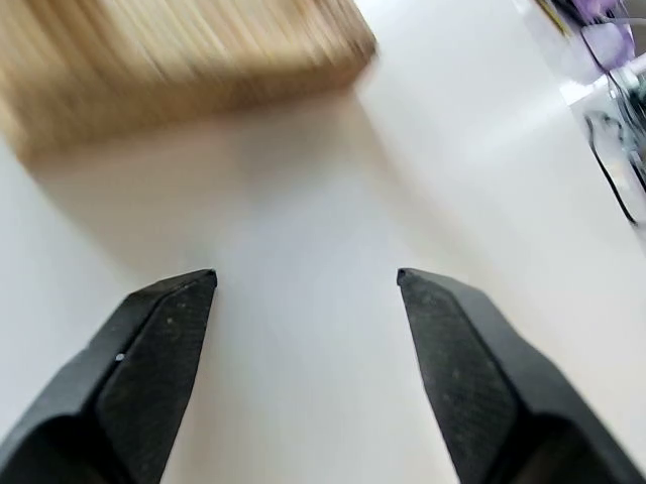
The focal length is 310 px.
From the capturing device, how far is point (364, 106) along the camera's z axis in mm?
167

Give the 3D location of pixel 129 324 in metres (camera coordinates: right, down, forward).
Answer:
(-0.038, 0.013, 0.063)

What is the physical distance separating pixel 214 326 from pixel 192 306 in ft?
0.057

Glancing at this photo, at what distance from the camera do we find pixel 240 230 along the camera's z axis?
10.9cm

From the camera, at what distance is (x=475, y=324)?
2.40 inches

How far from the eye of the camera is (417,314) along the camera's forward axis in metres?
0.088

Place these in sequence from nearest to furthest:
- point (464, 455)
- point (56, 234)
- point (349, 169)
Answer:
point (464, 455)
point (56, 234)
point (349, 169)

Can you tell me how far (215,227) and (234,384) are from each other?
5.2 centimetres

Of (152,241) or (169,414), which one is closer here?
(169,414)

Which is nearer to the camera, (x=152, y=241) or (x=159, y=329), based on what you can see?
(x=159, y=329)

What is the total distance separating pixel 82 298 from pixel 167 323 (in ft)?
0.108

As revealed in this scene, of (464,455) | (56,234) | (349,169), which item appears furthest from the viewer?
(349,169)

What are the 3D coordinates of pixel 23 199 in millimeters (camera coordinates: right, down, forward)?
(-79, -16, 82)

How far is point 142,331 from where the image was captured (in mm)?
62

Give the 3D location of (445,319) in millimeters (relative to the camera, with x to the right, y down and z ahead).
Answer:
(30, 14, 71)

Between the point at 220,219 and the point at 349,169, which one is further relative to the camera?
the point at 349,169

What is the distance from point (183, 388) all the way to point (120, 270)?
1.57 inches

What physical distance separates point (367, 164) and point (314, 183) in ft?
0.127

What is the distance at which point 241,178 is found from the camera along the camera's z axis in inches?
4.51

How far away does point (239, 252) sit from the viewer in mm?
107

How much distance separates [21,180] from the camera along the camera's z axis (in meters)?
0.082

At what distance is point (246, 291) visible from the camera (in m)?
0.105

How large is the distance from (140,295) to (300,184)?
78mm
